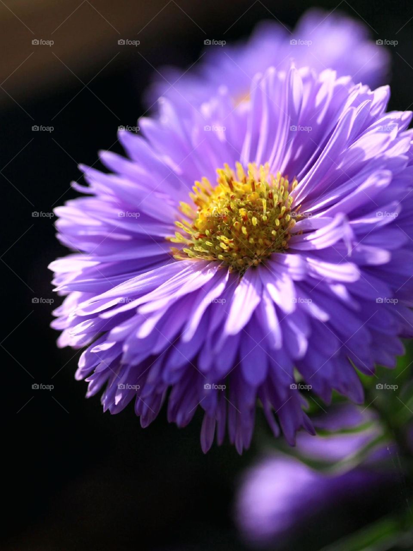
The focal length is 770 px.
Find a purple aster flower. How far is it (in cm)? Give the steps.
Location: (279, 53)
Edge pixels: (150, 88), (381, 45)
Span in the image = √((381 − 150)² + (88 − 45)²) = 235 px
Real span ≈ 3.2 cm
Depth = focal length × real span / span in the image = 770 × 3.2 / 235 = 10.5 cm
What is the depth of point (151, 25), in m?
0.094
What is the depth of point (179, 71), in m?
0.106
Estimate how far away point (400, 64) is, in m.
0.094
